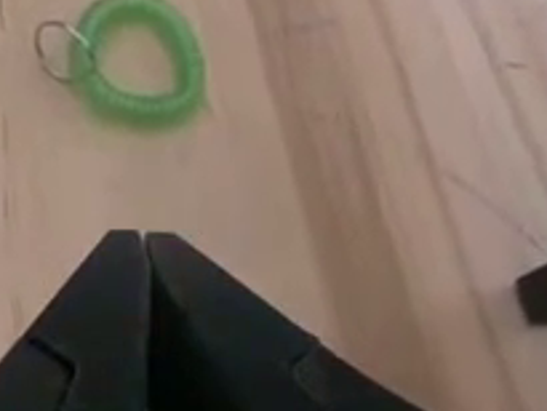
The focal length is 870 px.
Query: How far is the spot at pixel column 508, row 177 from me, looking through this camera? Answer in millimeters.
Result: The depth is 324 millimeters.
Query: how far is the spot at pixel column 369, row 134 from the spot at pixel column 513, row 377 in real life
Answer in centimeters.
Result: It comes to 8.8 centimeters.
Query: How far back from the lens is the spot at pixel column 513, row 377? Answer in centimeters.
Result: I'd estimate 29.6 centimeters.
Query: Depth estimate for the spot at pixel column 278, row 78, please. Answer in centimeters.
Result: The spot at pixel column 278, row 78 sits about 31.2 centimeters away.
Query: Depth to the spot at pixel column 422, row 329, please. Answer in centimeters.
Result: The spot at pixel column 422, row 329 sits about 29.3 centimeters away.
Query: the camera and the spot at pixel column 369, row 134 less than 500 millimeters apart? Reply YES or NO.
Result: YES
